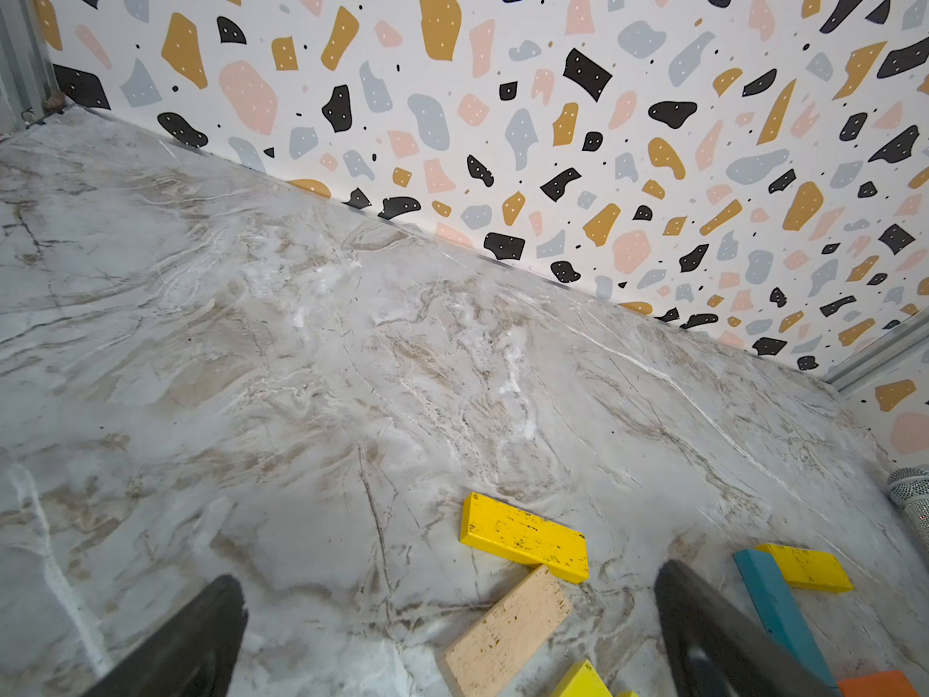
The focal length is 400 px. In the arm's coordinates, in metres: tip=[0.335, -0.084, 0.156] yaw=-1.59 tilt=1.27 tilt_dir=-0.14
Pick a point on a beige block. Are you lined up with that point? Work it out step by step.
Beige block: at (495, 649)
Where the gripper would land, going straight down: (327, 689)
Offset right in the image ~ 0.086 m
Offset up in the image ~ 0.019 m
Image right, in the arm's axes = (cos(yaw), sin(yaw)) = (cos(-1.59), sin(-1.59)) = (-0.019, -1.000)
Image up, in the arm's axes = (-sin(yaw), cos(yaw)) = (1.000, -0.019)
Move = offset right * image right + offset up * image up = 0.086 * (-0.019, -1.000) + 0.019 * (1.000, -0.019) = (0.017, -0.086) m
Goal = tip + move = (0.335, -0.084) + (0.017, -0.086) = (0.352, -0.170) m
Length of the move = sqrt(0.017**2 + (-0.086)**2) = 0.088 m
Lined up (within 0.02 m)? 0.088 >= 0.02, so no
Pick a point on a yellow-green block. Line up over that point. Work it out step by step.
Yellow-green block: at (502, 531)
Where the gripper would land, going straight down: (327, 689)
Offset right in the image ~ 0.097 m
Offset up in the image ~ 0.081 m
Image right, in the arm's axes = (cos(yaw), sin(yaw)) = (cos(-1.59), sin(-1.59)) = (-0.019, -1.000)
Image up, in the arm's axes = (-sin(yaw), cos(yaw)) = (1.000, -0.019)
Move = offset right * image right + offset up * image up = 0.097 * (-0.019, -1.000) + 0.081 * (1.000, -0.019) = (0.079, -0.099) m
Goal = tip + move = (0.335, -0.084) + (0.079, -0.099) = (0.414, -0.183) m
Length of the move = sqrt(0.079**2 + (-0.099)**2) = 0.127 m
Already lined up (within 0.02 m)? 0.127 >= 0.02, so no
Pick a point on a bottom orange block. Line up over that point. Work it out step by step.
Bottom orange block: at (883, 685)
Where the gripper would land, going straight down: (327, 689)
Offset right in the image ~ 0.413 m
Offset up in the image ~ 0.019 m
Image right, in the arm's axes = (cos(yaw), sin(yaw)) = (cos(-1.59), sin(-1.59)) = (-0.019, -1.000)
Image up, in the arm's axes = (-sin(yaw), cos(yaw)) = (1.000, -0.019)
Move = offset right * image right + offset up * image up = 0.413 * (-0.019, -1.000) + 0.019 * (1.000, -0.019) = (0.011, -0.413) m
Goal = tip + move = (0.335, -0.084) + (0.011, -0.413) = (0.346, -0.497) m
Length of the move = sqrt(0.011**2 + (-0.413)**2) = 0.413 m
Already lined up (within 0.02 m)? 0.413 >= 0.02, so no
